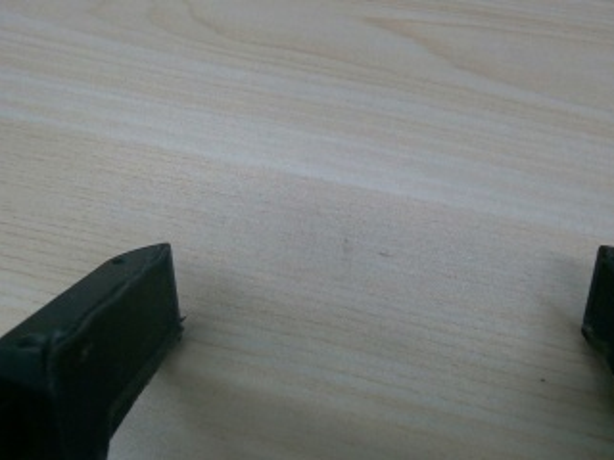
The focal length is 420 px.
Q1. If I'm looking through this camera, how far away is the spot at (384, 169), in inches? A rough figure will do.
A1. 5 inches.

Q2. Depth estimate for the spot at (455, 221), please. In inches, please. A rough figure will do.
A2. 5 inches.

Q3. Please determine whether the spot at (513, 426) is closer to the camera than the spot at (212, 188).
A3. Yes.

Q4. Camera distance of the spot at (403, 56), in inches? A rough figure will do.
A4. 6 inches.

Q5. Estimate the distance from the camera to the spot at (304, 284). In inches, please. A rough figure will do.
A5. 5 inches.

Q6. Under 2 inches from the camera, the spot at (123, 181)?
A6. No.

